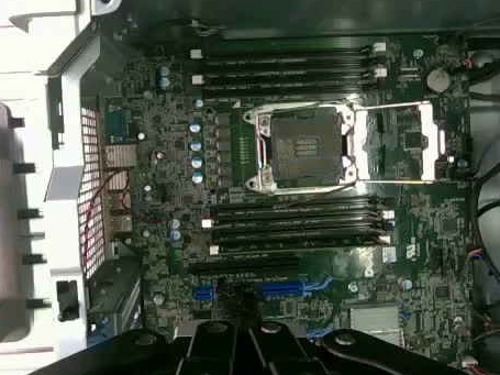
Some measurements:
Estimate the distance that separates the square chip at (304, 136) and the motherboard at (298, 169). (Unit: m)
It comes to 0.028 metres.
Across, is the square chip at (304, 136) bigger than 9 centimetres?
no
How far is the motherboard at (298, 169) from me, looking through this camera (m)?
0.359 metres or so.
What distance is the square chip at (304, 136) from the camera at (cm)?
Somewhere near 35.8 centimetres.
